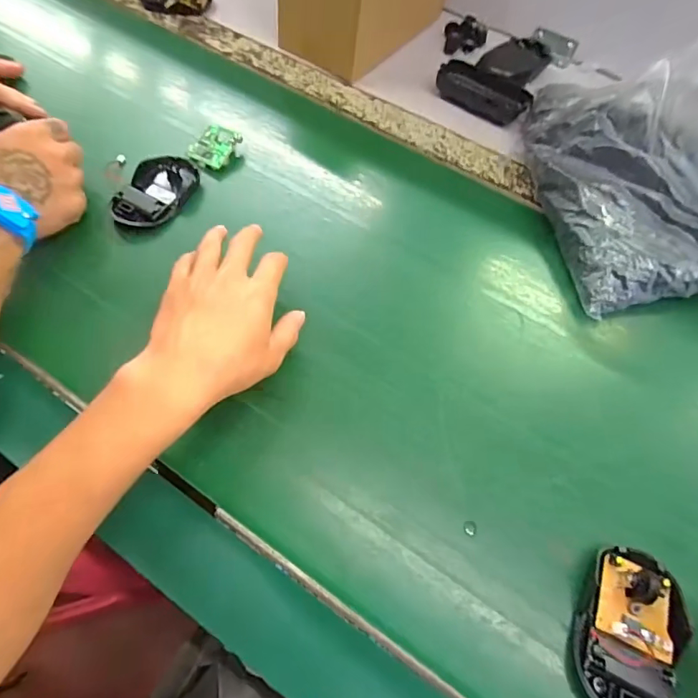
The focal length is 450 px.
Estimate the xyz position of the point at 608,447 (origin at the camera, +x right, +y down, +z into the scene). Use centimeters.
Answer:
(46.4, 17.6, 83.6)

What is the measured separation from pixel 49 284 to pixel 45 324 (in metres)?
0.037

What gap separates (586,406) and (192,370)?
1.009ft

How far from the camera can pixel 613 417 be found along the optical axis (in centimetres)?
80.8

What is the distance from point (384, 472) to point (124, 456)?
0.175m

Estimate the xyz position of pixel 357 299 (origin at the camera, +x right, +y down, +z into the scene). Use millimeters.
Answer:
(7, -44, 397)

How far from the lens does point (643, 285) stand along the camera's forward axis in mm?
396

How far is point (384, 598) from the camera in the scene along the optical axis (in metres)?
0.295

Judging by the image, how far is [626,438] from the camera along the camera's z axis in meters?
0.801

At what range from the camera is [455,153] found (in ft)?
1.608

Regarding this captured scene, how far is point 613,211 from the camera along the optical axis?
0.408m

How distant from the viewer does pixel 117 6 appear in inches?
22.28

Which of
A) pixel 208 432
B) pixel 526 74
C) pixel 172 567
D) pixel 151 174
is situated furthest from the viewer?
pixel 526 74

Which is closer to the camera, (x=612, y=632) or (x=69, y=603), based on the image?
(x=612, y=632)

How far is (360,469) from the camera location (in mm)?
328

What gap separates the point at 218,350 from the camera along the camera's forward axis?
0.264 metres

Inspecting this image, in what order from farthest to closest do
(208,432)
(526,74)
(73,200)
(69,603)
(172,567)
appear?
(69,603), (526,74), (73,200), (208,432), (172,567)

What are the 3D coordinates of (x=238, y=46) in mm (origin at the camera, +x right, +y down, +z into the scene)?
(-139, -382, 547)

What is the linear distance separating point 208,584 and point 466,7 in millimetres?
779

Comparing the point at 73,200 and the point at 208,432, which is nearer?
the point at 208,432

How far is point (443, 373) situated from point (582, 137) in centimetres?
27.9

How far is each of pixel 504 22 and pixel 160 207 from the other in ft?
1.824
